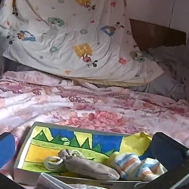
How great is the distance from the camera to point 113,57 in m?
1.272

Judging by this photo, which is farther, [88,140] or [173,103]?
[173,103]

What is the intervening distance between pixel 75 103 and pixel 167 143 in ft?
2.768

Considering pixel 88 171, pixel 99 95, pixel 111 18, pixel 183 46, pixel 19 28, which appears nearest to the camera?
pixel 88 171

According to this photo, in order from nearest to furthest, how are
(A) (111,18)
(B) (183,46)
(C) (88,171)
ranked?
1. (C) (88,171)
2. (A) (111,18)
3. (B) (183,46)

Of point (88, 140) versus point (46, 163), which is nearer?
point (46, 163)

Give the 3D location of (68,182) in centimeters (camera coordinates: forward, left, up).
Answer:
(37.7, 4.8, -16.6)

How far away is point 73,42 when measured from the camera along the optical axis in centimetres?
130.1

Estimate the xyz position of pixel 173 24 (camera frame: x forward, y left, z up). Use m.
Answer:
(1.992, -0.822, 0.706)

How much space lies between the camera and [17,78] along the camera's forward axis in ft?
3.705

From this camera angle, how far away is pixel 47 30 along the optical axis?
1.348 m

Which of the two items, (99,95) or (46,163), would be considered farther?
(99,95)

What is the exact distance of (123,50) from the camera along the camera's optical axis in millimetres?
1331

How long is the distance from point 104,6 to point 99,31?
29.7 centimetres

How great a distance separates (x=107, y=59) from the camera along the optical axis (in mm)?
1255

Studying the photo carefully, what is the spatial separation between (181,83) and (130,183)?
3.567 ft

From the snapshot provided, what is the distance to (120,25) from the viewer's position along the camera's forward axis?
147.4 cm

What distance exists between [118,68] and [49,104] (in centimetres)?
52.9

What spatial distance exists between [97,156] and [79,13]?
1276 millimetres

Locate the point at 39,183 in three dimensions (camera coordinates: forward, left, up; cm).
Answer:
(28.2, 7.8, -13.0)

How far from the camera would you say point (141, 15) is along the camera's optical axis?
6.469 feet

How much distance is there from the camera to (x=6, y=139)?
0.122 meters

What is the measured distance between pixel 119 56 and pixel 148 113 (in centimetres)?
46.4
